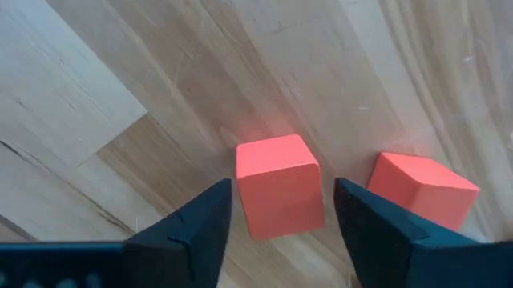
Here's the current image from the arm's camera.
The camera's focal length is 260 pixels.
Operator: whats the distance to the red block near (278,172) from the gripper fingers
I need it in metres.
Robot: 0.020m
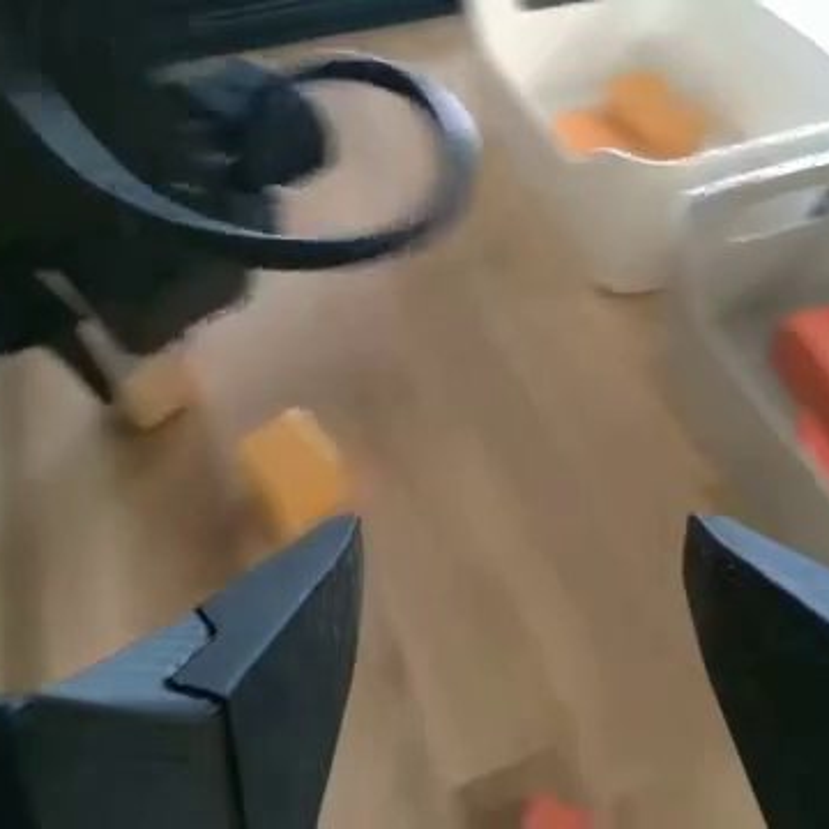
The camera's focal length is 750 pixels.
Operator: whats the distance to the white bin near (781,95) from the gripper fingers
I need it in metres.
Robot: 0.385m
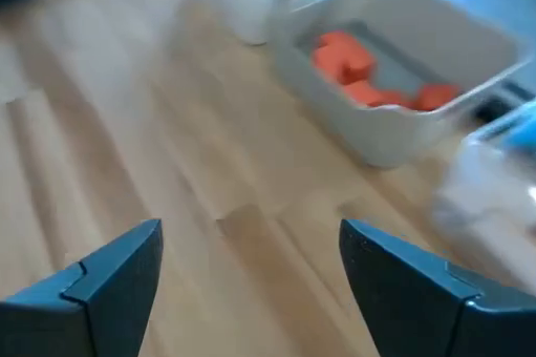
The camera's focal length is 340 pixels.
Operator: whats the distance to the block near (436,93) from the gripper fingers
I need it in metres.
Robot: 0.293m
